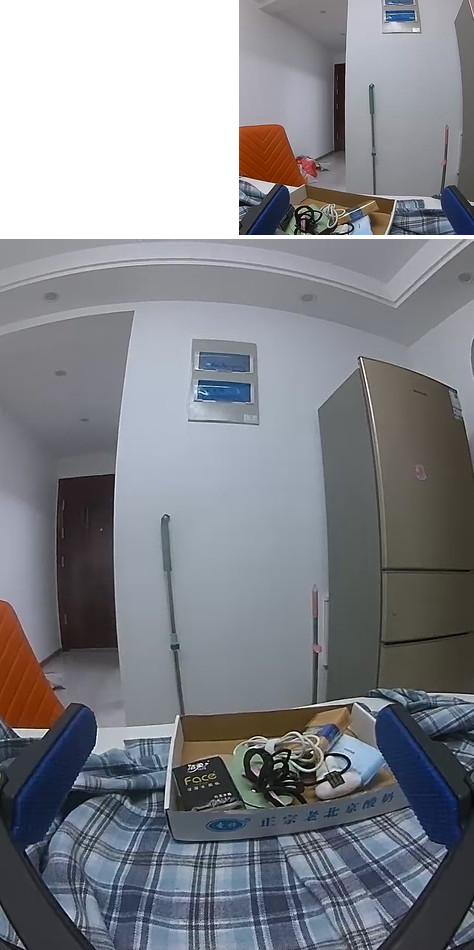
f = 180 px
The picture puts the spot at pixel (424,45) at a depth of 1.32 meters.
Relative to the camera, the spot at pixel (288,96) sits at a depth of 2.72 meters.
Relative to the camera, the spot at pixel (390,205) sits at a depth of 0.36 meters.
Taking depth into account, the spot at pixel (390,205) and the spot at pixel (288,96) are 2.69 meters apart.
